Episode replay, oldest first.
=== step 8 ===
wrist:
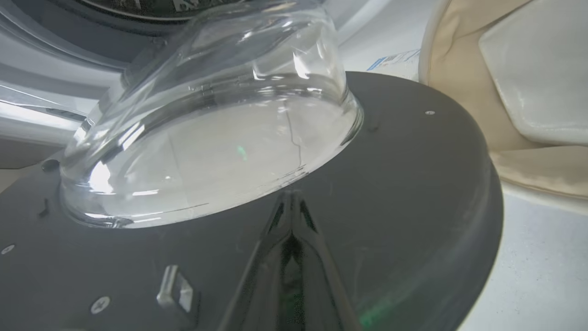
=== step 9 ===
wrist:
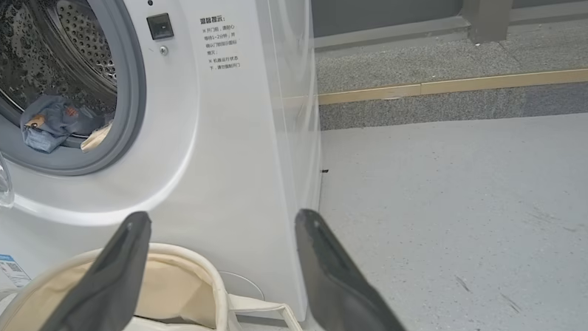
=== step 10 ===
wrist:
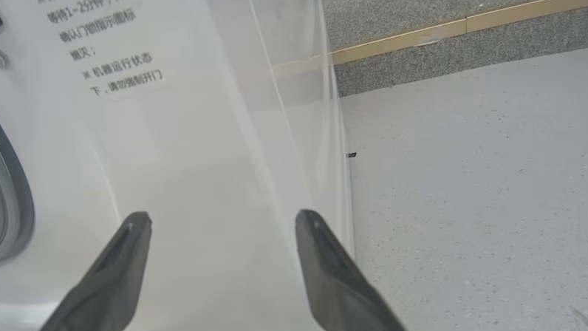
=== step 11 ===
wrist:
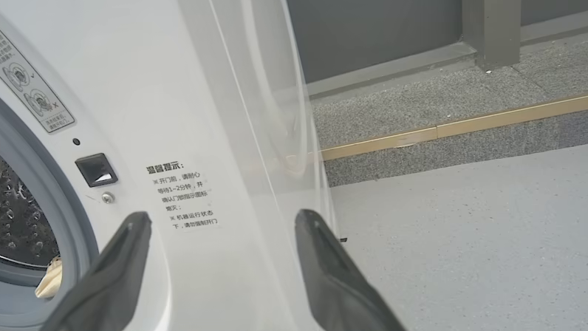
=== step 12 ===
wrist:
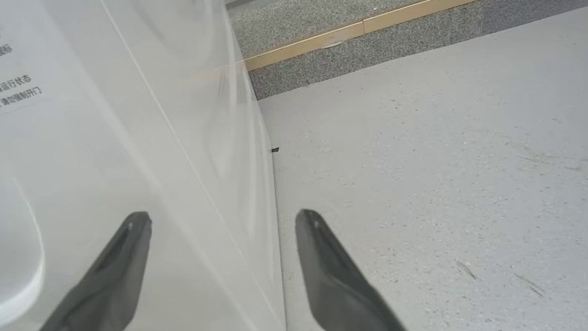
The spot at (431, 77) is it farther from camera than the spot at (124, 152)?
Yes
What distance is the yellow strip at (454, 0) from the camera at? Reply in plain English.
About 34.7 inches.
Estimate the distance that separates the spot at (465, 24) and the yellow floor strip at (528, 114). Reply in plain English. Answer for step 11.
Just about 16.5 inches.
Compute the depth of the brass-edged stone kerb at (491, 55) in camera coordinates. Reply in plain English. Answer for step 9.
Maybe 46.0 inches.
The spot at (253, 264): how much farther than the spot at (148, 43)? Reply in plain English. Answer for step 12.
The spot at (253, 264) is 5.1 inches farther back.
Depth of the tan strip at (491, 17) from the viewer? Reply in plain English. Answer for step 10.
Approximately 32.0 inches.
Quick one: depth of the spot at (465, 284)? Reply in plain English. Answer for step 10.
Its depth is about 20.8 inches.
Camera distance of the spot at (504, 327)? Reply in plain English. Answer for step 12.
Roughly 18.9 inches.
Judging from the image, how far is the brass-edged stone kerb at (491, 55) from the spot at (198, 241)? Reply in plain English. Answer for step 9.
41.0 inches
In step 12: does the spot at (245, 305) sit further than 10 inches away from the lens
Yes
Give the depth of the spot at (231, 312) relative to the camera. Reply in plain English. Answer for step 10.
Roughly 9.8 inches from the viewpoint.
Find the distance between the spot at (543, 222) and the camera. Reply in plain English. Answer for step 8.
14.5 inches or so.
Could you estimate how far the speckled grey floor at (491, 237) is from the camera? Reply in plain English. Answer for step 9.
The depth is 29.9 inches.
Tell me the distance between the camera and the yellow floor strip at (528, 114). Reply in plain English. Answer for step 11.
Roughly 36.3 inches from the viewpoint.
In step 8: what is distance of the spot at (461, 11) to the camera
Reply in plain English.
Its depth is about 9.4 inches.
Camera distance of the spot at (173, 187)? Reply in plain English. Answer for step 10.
Approximately 6.5 inches.
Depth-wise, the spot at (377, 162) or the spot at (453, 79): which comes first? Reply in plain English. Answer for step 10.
The spot at (377, 162), I think.
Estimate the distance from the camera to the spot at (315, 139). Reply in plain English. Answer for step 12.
That's 32.1 inches.
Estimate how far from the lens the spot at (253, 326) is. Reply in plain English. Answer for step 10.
10.3 inches or so.
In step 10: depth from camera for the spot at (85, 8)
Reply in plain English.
Depth: 4.4 inches.
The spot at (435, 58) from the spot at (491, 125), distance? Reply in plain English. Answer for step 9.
Straight line: 10.5 inches.
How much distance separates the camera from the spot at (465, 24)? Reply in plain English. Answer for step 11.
I'd say 47.7 inches.
